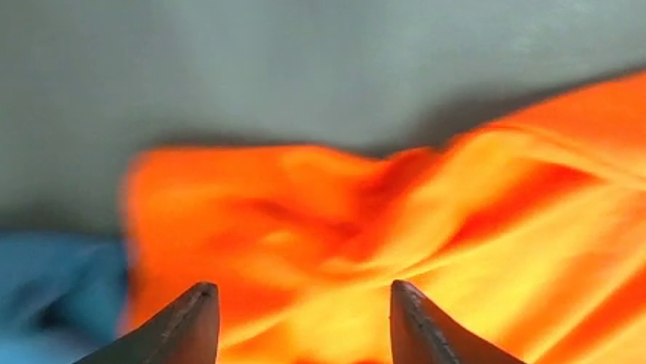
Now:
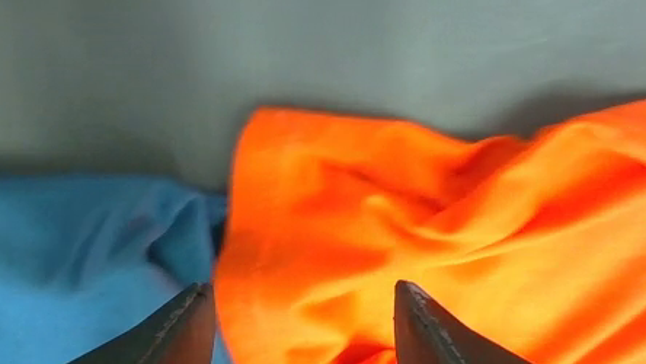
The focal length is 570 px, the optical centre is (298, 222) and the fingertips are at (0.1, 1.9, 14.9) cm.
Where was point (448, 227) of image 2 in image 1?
[367, 251]
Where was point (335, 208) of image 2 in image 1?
[247, 244]
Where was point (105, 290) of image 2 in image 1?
[4, 359]
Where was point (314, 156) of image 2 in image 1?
[219, 191]
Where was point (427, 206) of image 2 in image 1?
[342, 231]
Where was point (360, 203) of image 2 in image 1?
[272, 235]
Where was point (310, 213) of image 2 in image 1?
[221, 251]
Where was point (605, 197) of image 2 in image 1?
[534, 202]
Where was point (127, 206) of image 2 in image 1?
[19, 266]
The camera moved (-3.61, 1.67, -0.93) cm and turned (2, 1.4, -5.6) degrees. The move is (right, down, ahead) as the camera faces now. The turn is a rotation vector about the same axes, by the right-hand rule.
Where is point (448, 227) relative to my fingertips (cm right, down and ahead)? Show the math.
In image 1: (367, 251)
Lens distortion: small
Without the rotation = (367, 251) rotated by (-2, -1.4, 5.6) degrees = (349, 277)
Shift in x = 349 - 448 = -99 px
Pixels from centre = 349 - 298 = 51 px
Depth = (focal length * move right - pixels from centre * move ahead) / shift = (570 * (-3.61) - 51 * (-0.93)) / (-99) = (-2057.7 - (-47.43)) / (-99) = -2010.27 / (-99) = 20.3 cm
Right of the camera = (x - centre x) * depth / focal length = (448 - 298) * 20.3 / 570 = 5.3 cm
Down from the camera = (y - centre y) * depth / focal length = (227 - 222) * 20.3 / 570 = 0.2 cm
Offset = (right, down, depth) - fingertips = (5.3, 0.2, 20.3) - (0.1, 1.9, 14.9) = (5.2, -1.7, 5.4) cm
Between the fingers? no
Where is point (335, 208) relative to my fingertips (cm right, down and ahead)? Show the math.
In image 1: (247, 244)
Lens distortion: small
Without the rotation = (247, 244) rotated by (-2, -1.4, 5.6) degrees = (230, 258)
Shift in x = 230 - 335 = -105 px
Pixels from centre = 230 - 298 = -68 px
Depth = (focal length * move right - pixels from centre * move ahead) / shift = (570 * (-3.61) - (-68) * (-0.93)) / (-105) = (-2057.7 - 63.24) / (-105) = -2120.94 / (-105) = 20.2 cm
Right of the camera = (x - centre x) * depth / focal length = (335 - 298) * 20.2 / 570 = 1.3 cm
Down from the camera = (y - centre y) * depth / focal length = (208 - 222) * 20.2 / 570 = -0.5 cm
Offset = (right, down, depth) - fingertips = (1.3, -0.5, 20.2) - (0.1, 1.9, 14.9) = (1.2, -2.4, 5.3) cm
Between the fingers? no
